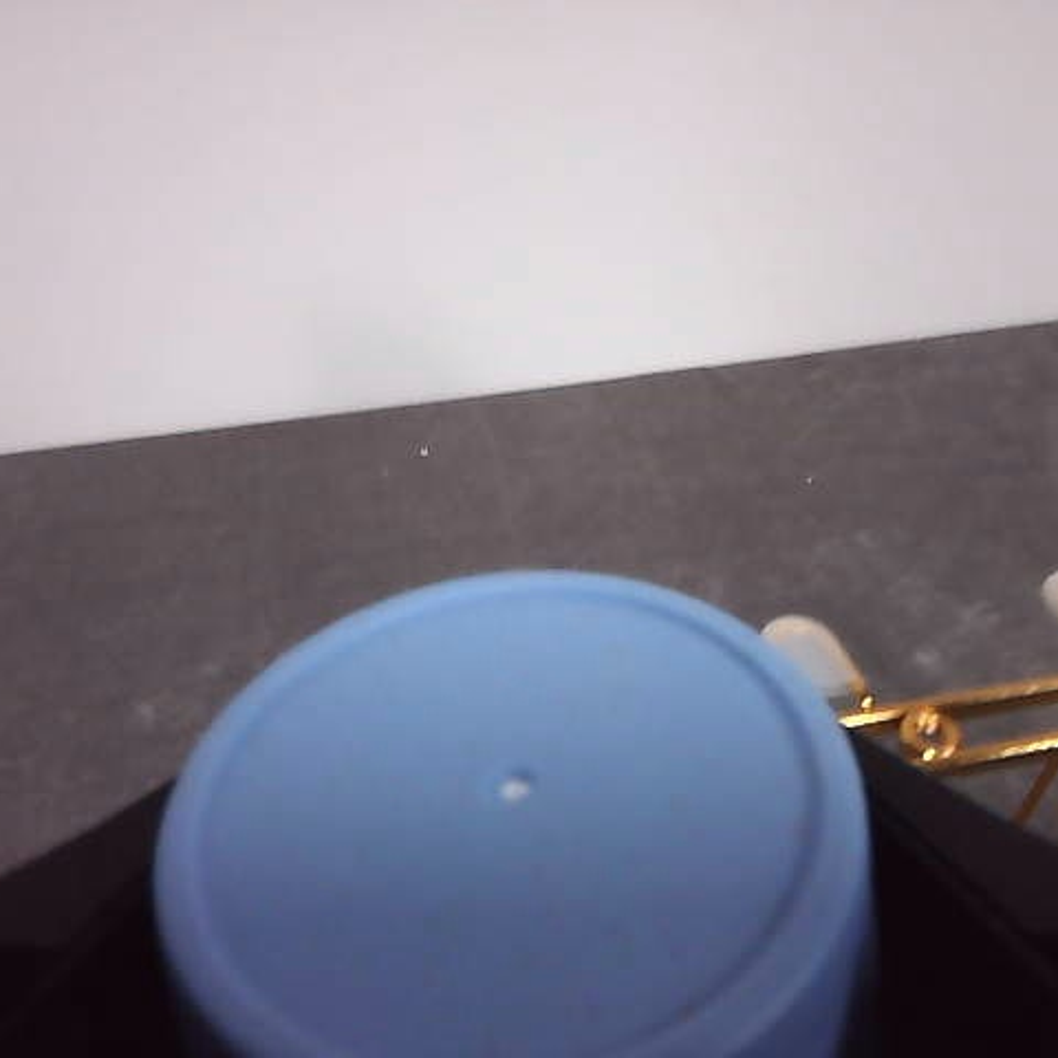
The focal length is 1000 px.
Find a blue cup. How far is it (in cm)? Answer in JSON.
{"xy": [532, 814], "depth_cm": 8.3}
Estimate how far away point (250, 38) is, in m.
0.482
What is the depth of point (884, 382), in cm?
63.9
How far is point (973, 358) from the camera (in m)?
0.663
